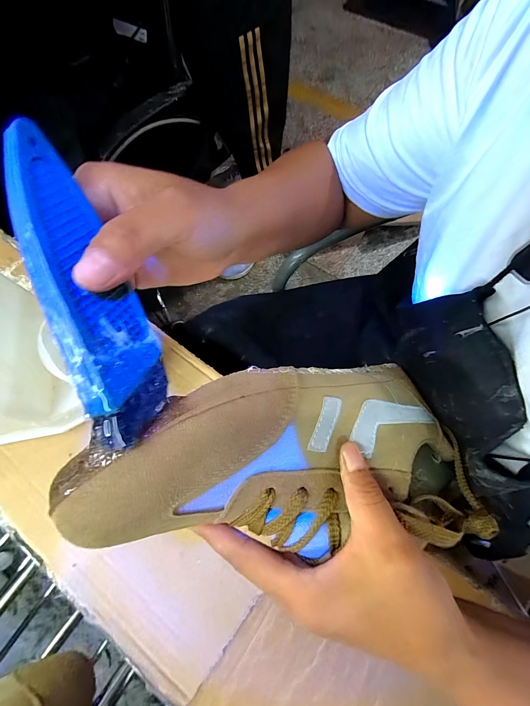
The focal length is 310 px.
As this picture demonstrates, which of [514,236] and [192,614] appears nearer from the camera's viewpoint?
[514,236]

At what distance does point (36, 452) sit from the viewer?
1.110 feet

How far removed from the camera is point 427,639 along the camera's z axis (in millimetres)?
161

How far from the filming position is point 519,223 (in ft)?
0.646

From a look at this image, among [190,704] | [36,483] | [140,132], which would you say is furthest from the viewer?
[140,132]

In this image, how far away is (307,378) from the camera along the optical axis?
193 mm

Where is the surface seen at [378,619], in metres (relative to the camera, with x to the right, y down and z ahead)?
(0.057, 0.134, 0.162)

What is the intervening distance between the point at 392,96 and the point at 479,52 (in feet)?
0.255

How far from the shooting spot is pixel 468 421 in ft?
0.838

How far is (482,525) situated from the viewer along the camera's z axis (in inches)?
8.16

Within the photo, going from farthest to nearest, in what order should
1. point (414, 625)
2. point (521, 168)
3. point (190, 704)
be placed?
point (190, 704)
point (521, 168)
point (414, 625)

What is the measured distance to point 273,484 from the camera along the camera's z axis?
16.7cm

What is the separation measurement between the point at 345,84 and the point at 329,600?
98.08 inches

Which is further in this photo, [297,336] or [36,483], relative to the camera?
[297,336]

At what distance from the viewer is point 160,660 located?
287 mm

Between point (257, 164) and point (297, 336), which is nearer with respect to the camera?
point (297, 336)

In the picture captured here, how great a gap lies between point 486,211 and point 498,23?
0.102 meters

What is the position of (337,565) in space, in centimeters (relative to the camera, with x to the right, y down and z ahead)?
(3.9, 11.5, 17.3)

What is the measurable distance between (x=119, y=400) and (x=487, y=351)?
9.61 inches

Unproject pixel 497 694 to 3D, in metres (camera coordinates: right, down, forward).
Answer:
(0.116, 0.171, 0.163)

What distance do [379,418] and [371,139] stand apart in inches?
9.49

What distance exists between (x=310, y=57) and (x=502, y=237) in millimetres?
2452

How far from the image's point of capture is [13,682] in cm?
27.7
